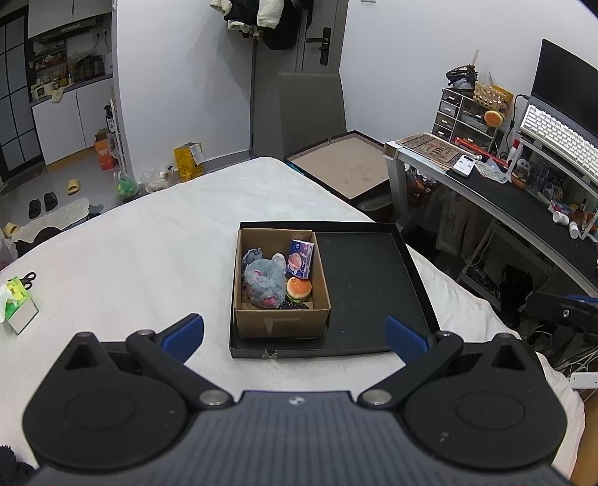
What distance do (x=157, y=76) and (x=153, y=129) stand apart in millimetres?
347

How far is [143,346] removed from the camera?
79 millimetres

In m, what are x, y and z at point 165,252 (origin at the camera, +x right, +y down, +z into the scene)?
(-0.322, 0.006, 0.631)

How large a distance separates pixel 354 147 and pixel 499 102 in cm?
64.2

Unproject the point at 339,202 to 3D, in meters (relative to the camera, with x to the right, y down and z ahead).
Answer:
(0.131, -0.143, 0.827)

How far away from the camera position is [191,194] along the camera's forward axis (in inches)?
32.62

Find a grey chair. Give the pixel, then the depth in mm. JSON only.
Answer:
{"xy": [312, 108], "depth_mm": 1092}

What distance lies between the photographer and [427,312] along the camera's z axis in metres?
0.547

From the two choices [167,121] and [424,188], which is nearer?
[424,188]

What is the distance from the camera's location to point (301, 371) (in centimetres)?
45.0

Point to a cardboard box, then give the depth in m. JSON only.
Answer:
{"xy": [279, 323], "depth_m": 0.439}

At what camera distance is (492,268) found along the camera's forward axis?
35.06 inches

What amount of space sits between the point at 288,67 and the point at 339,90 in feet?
1.547

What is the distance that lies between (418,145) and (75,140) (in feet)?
9.402

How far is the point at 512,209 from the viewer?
0.507 meters

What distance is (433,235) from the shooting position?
107.2cm

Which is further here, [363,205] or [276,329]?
[363,205]

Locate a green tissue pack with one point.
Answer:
(17, 301)

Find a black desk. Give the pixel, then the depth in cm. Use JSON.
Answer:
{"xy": [523, 202], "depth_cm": 55.1}

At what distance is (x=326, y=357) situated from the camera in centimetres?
47.3

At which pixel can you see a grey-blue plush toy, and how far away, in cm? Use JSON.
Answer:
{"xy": [262, 282], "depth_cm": 49.4}

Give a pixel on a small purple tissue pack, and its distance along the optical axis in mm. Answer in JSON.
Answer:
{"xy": [301, 258], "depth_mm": 539}

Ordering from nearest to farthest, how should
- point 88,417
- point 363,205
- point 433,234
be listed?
point 88,417
point 363,205
point 433,234
